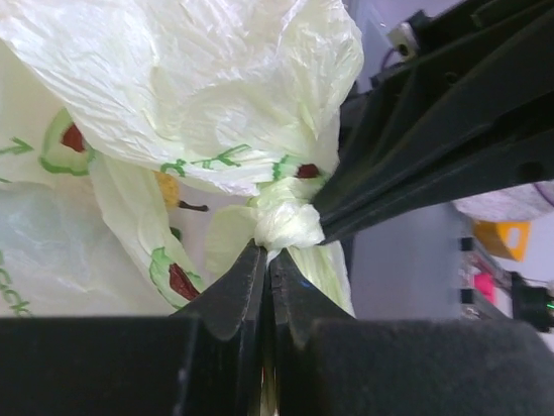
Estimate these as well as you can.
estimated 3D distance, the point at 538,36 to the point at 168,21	12.9 centimetres.
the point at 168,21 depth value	15.6 centimetres.
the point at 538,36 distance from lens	10.9 centimetres.
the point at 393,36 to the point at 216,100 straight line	8.8 centimetres.
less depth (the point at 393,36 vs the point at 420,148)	The point at 420,148.
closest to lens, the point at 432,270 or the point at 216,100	The point at 216,100.
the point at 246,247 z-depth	13.3 centimetres.
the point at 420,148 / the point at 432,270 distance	60.6 centimetres.
